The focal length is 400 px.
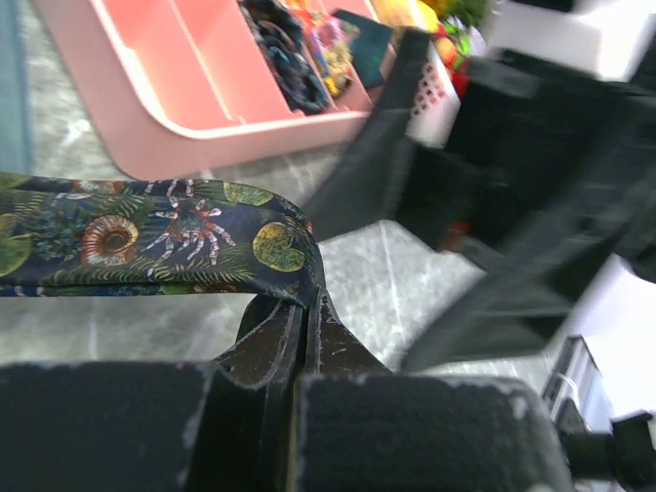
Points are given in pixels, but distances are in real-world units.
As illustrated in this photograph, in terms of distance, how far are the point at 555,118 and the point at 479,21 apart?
22.25 inches

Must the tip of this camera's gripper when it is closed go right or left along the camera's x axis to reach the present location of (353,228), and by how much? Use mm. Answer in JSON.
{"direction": "right", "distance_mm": 20}

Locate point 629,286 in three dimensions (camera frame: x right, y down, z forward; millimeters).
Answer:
(545, 68, 713)

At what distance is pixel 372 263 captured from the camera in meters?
0.43

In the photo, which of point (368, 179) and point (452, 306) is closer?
point (452, 306)

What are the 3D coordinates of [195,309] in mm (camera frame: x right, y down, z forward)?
(-92, 42, 281)

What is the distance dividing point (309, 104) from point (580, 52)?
214mm

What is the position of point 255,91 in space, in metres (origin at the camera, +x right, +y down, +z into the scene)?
(-0.057, -0.125, 0.319)

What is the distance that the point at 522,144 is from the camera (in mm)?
173

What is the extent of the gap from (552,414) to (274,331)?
656 millimetres

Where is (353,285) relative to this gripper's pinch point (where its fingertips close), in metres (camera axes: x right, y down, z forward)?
(0.032, 0.019, 0.247)

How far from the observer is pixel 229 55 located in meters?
0.32

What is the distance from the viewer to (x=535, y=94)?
0.17 metres

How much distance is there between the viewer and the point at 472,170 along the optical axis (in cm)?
19.3

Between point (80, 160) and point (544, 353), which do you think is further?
point (80, 160)

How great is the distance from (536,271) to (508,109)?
84mm

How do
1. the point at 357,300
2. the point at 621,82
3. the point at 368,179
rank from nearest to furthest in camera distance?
the point at 621,82, the point at 368,179, the point at 357,300

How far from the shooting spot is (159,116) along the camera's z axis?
0.699 ft

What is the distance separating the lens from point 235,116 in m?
0.34

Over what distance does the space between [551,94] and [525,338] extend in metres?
0.10

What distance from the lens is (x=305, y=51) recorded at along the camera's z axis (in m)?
0.35

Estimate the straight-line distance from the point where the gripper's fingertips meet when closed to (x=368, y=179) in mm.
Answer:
73

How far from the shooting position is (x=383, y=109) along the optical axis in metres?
0.19

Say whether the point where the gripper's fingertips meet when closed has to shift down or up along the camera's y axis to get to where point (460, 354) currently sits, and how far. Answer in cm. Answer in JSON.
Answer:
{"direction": "down", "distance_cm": 2.0}

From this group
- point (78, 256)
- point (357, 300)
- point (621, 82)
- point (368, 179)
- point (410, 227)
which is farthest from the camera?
point (357, 300)

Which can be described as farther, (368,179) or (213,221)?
(368,179)

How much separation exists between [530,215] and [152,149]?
211 mm
